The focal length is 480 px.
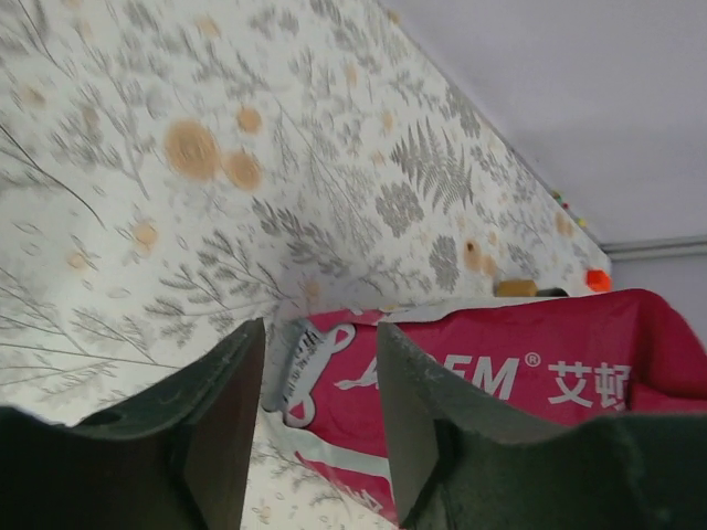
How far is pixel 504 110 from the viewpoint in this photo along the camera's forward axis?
0.632m

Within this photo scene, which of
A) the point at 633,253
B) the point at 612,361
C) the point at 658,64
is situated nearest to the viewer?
the point at 612,361

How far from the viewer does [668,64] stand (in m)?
0.522

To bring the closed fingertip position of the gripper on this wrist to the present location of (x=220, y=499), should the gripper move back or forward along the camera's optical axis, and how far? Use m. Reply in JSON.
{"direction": "back", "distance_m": 0.065}

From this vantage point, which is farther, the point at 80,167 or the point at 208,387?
the point at 80,167

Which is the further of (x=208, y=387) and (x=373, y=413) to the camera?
(x=373, y=413)

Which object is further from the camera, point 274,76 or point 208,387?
point 274,76

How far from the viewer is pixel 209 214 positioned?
313 mm

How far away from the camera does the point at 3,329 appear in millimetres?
222

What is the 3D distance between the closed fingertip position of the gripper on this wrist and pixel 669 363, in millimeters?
165

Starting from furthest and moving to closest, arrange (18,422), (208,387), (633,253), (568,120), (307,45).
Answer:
(633,253)
(568,120)
(307,45)
(208,387)
(18,422)

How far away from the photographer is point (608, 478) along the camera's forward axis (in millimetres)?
33

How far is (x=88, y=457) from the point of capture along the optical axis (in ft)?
0.140

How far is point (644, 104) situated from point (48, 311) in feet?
2.136

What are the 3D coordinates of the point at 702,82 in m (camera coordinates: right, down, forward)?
(0.380, -0.200, 0.540)

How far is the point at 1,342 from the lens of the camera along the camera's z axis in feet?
0.723

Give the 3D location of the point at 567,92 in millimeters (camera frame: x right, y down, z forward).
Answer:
(256, -208, 586)

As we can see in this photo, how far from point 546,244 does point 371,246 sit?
40.5 cm

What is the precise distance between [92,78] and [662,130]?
0.656m

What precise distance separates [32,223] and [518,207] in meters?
0.587

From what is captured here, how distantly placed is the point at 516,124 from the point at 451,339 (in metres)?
0.480

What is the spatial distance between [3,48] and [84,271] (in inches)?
4.75

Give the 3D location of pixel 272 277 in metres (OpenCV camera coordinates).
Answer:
(-0.060, 0.009, 0.347)

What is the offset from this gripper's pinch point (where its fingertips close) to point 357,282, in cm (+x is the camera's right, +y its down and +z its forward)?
(1.4, -0.5, 26.6)

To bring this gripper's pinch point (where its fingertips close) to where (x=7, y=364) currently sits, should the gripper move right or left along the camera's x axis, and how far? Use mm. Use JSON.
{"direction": "left", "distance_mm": 159}

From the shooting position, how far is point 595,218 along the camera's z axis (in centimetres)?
87.9

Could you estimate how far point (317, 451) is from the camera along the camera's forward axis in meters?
0.298
